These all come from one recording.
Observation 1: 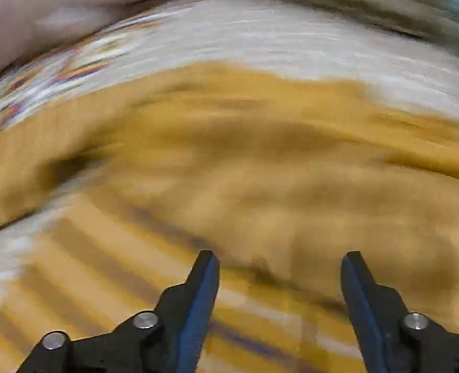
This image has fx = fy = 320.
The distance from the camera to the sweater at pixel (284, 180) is 22.0 cm.
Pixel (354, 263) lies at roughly 10.2 cm from the camera.
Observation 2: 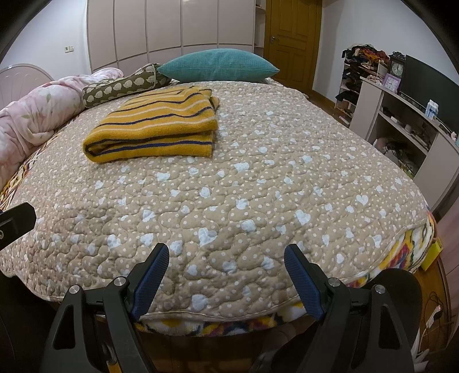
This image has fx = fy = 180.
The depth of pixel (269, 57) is 208.4 cm.
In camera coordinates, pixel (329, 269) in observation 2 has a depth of 13.1 cm.
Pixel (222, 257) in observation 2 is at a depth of 14.3 cm.
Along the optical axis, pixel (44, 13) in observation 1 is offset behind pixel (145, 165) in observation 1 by 11.1 cm.
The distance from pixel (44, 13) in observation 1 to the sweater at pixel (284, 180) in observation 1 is 40.0 cm.
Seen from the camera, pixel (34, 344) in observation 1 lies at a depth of 15.3 cm.
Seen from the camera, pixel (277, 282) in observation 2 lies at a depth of 13.2 cm.
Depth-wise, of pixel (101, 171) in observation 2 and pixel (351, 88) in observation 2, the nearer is pixel (101, 171) in observation 2.
